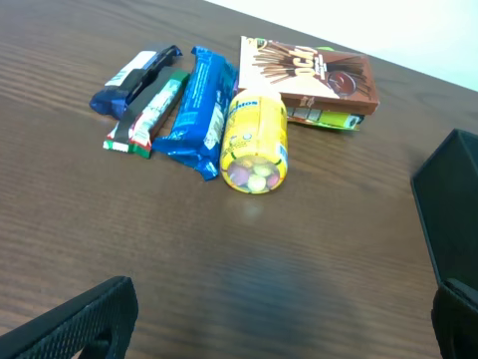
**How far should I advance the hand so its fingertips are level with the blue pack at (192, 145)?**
about 17.6cm

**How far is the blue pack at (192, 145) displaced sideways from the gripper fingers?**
left: 7.2cm

